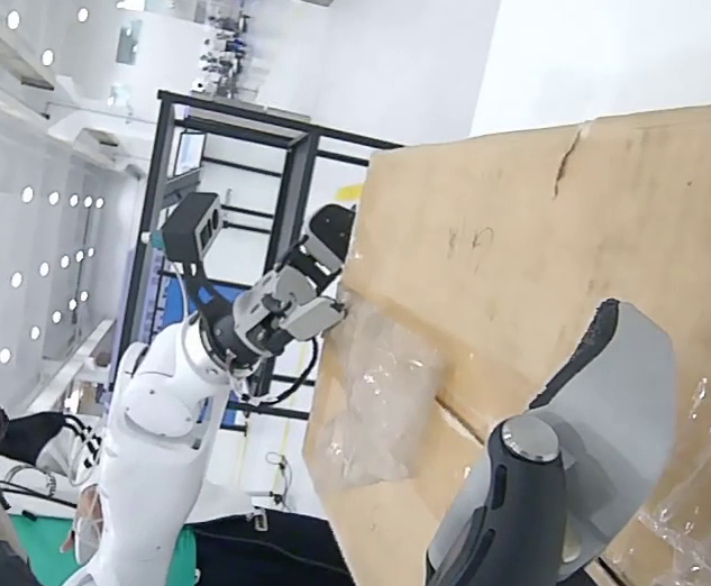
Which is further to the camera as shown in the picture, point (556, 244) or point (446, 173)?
point (446, 173)

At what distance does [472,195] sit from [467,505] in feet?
0.60

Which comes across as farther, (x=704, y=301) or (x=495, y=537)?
(x=704, y=301)

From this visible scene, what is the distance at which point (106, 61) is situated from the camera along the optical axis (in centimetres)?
497.4

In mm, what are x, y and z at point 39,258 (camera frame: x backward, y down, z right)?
(-5366, -348, -3434)

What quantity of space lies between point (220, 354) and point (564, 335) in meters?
0.33

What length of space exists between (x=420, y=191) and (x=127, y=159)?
237.68 inches

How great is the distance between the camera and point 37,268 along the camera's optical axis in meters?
5.35

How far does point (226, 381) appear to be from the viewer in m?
0.47

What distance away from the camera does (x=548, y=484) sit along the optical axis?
0.264ft

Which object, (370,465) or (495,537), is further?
(370,465)

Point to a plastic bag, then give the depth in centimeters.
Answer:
[380, 401], 30.3 centimeters

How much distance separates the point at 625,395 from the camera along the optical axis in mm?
90

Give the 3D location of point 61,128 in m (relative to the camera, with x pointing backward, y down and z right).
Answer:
(-5.225, -1.715, -3.126)

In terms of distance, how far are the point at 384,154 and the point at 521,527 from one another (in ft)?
1.04

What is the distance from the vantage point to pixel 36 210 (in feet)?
17.51

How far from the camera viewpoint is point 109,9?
15.834 ft

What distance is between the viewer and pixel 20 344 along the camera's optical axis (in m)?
5.22
